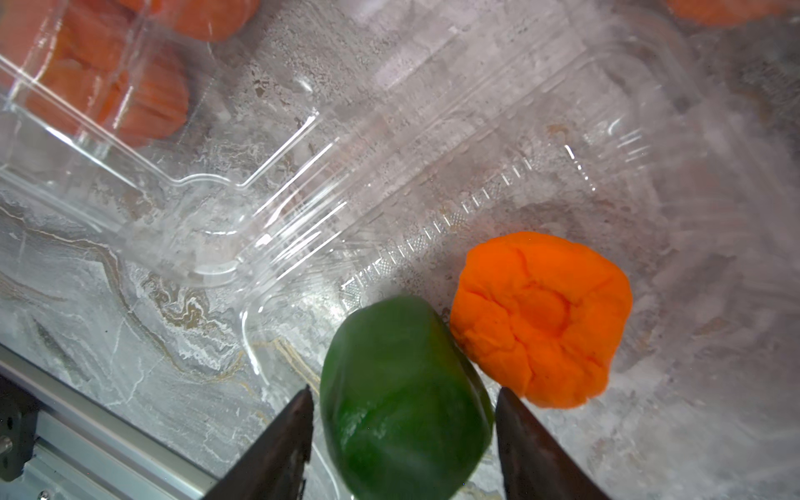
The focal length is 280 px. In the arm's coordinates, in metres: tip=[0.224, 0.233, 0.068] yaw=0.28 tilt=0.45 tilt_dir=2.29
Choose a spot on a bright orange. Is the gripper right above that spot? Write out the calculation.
Bright orange: at (543, 303)
Going straight down, the gripper lands at: (401, 405)
Error right in the picture: about 0.047 m
Error up in the picture: about 0.032 m
Picture right, in the arm's axes = (cos(yaw), sin(yaw)) = (cos(0.28), sin(0.28)) = (0.961, 0.276)
Picture up, in the arm's axes = (-sin(yaw), cos(yaw)) = (-0.276, 0.961)
Move = error right * picture right + error up * picture up = 0.047 * (0.961, 0.276) + 0.032 * (-0.276, 0.961) = (0.036, 0.044) m
Goal = tip + move = (0.224, 0.233) + (0.036, 0.044) = (0.260, 0.277) m
Length of the move = sqrt(0.036^2 + 0.044^2) = 0.057 m
Lined up (within 0.02 m)? 0.057 >= 0.02, so no
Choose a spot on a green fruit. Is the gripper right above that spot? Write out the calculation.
Green fruit: at (404, 398)
Going straight down, the gripper lands at: (401, 405)
Error right in the picture: about 0.003 m
Error up in the picture: about 0.005 m
Picture right, in the arm's axes = (cos(yaw), sin(yaw)) = (cos(0.28), sin(0.28)) = (0.961, 0.276)
Picture up, in the arm's axes = (-sin(yaw), cos(yaw)) = (-0.276, 0.961)
Move = error right * picture right + error up * picture up = 0.003 * (0.961, 0.276) + 0.005 * (-0.276, 0.961) = (0.002, 0.006) m
Goal = tip + move = (0.224, 0.233) + (0.002, 0.006) = (0.226, 0.239) m
Length of the move = sqrt(0.002^2 + 0.006^2) = 0.006 m
Lined up (within 0.02 m)? 0.006 < 0.02, so yes
